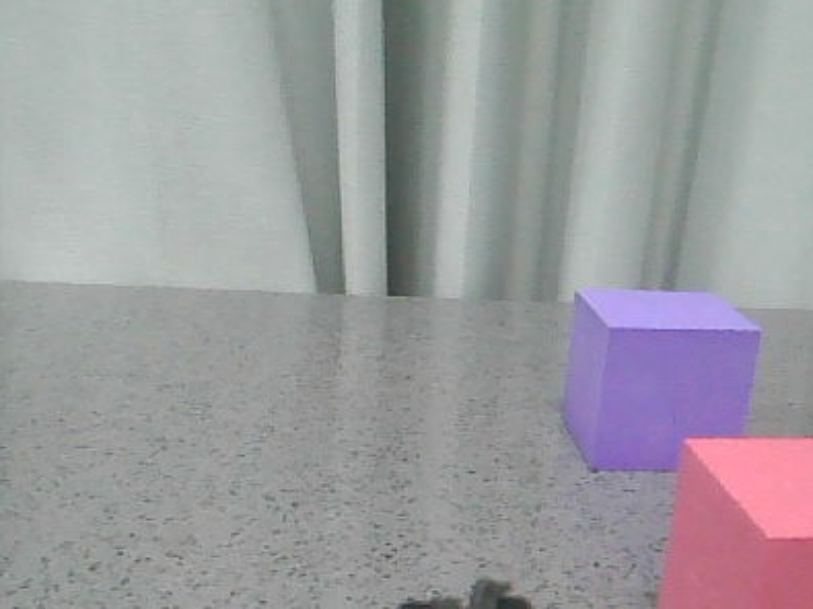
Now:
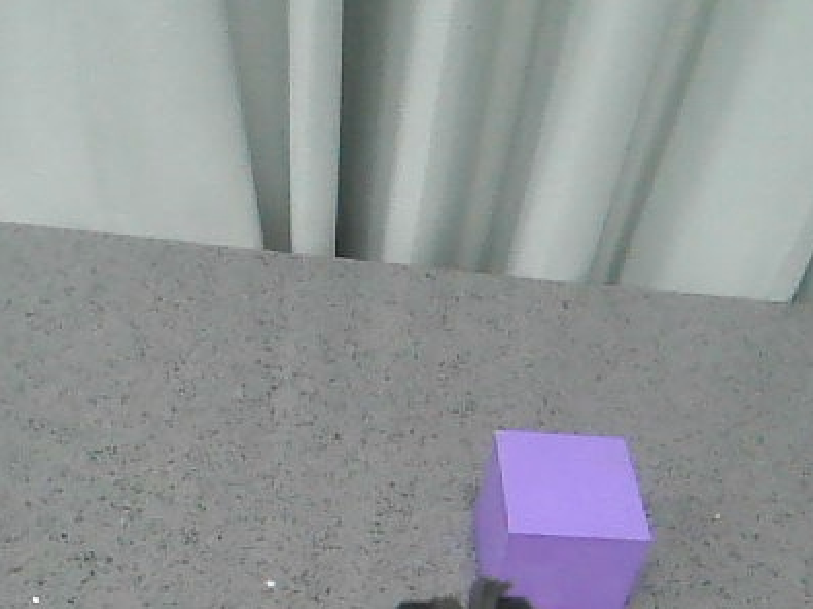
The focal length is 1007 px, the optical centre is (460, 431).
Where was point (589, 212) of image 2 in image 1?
[629, 235]
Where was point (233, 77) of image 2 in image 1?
[286, 122]
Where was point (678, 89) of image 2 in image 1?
[695, 116]
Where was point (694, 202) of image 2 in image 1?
[729, 220]
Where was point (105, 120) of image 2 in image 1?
[169, 170]
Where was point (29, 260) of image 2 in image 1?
[93, 297]
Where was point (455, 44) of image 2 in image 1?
[487, 70]
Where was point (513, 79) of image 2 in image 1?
[542, 115]
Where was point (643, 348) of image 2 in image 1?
hidden
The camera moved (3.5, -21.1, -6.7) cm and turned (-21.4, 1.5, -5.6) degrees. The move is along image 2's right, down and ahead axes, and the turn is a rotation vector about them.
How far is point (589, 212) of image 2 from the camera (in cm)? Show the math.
Match in image 1: (629, 235)
Lens distortion: small
Corrected for the turn = (629, 235) rotated by (21.4, -1.5, 5.6) degrees = (668, -185)
Parallax in y = -185 − 212 = -397 px
Pixels from centre = -185 − 431 = -616 px
Depth = (focal length × move down − pixels from centre × move ahead) ÷ parallax = (1007 × (-21.1) − (-616) × (-6.7)) ÷ (-397) = (-21247.7 − 4127.2) ÷ (-397) = -25374.9 ÷ (-397) = 63.9 cm
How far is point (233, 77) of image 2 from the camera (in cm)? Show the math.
Match in image 1: (286, 122)
Lens distortion: small
Corrected for the turn = (286, 122) rotated by (21.4, -1.5, 5.6) degrees = (276, -394)
Parallax in y = -394 − 77 = -471 px
Pixels from centre = -394 − 431 = -825 px
Depth = (focal length × move down − pixels from centre × move ahead) ÷ parallax = (1007 × (-21.1) − (-825) × (-6.7)) ÷ (-471) = (-21247.7 − 5527.5) ÷ (-471) = -26775.2 ÷ (-471) = 56.8 cm
